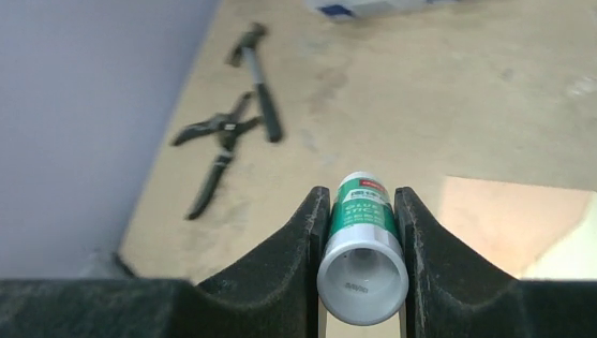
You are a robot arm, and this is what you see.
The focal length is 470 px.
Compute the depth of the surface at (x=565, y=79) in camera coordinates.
The camera is 31.5 centimetres from the surface at (x=565, y=79).
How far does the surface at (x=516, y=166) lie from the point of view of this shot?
Its depth is about 32.8 centimetres.
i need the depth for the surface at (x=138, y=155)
About 74.1 centimetres from the camera.
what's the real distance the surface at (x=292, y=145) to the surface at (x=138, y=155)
Roughly 32.5 centimetres.
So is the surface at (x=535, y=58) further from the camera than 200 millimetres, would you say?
Yep.
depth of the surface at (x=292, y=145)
Close to 51.2 centimetres.
